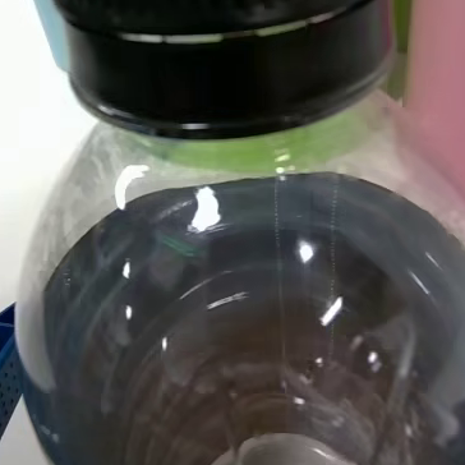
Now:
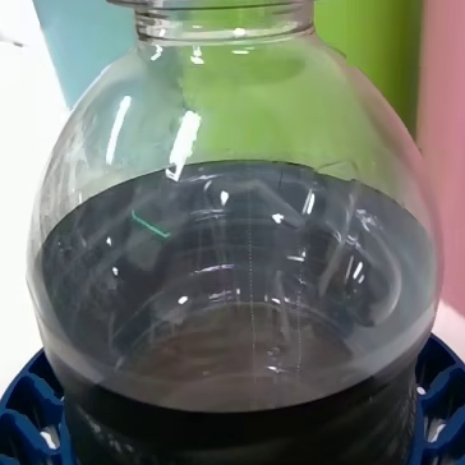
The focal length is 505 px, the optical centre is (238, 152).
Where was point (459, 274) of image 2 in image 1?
[457, 153]
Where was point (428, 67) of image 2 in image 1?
out of view
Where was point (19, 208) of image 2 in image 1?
out of view
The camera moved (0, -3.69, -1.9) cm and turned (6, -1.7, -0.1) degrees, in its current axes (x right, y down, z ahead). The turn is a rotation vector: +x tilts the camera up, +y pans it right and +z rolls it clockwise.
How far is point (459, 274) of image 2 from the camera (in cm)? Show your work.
Same point in image 1: (457, 153)
Lens distortion: small
Corrected for the turn = (457, 153) rotated by (-6, 1.7, 0.1) degrees = (476, 207)
Shift in y = 207 - 274 = -67 px
Pixels from centre = 207 - 152 = 55 px
Depth = (focal length · move down - pixels from centre · move ahead) / shift = (505 · (-3.69) - 55 · (-1.9)) / (-67) = (-1863.45 - (-104.5)) / (-67) = -1758.95 / (-67) = 26.3 cm
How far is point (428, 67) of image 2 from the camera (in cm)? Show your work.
Same point in image 1: out of view, so can't triangulate
Depth by eye ≈ 23.7 cm
